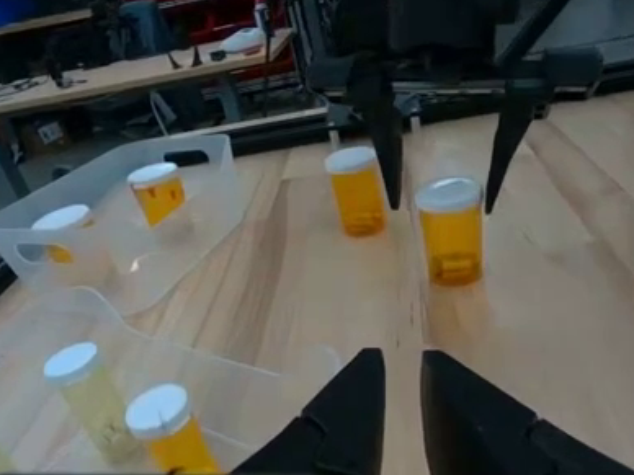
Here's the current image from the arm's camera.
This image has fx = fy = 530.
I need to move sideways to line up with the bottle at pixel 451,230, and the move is 4.9 cm to the right.
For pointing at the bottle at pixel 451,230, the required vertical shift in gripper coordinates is down.
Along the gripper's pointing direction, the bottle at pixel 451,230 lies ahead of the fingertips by 24.8 cm.
